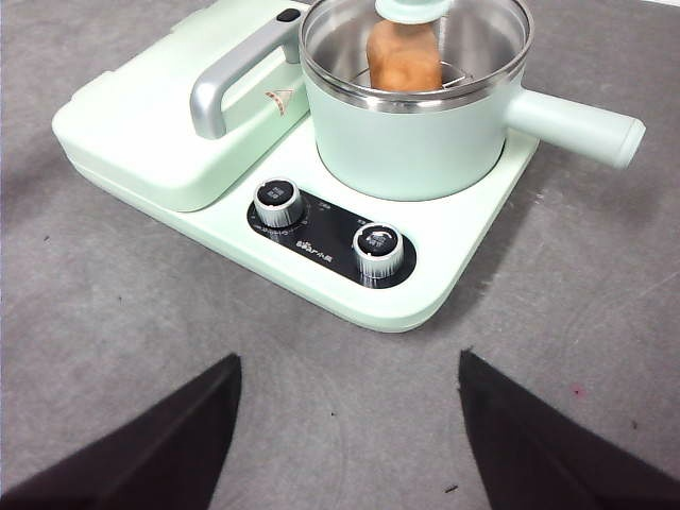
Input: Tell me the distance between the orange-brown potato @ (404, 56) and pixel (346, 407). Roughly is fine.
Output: 24 cm
